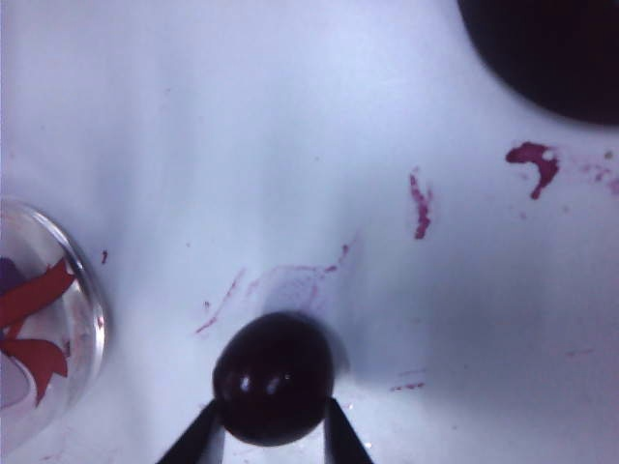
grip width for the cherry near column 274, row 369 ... 0.028 metres
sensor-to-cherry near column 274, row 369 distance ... 0.098 metres
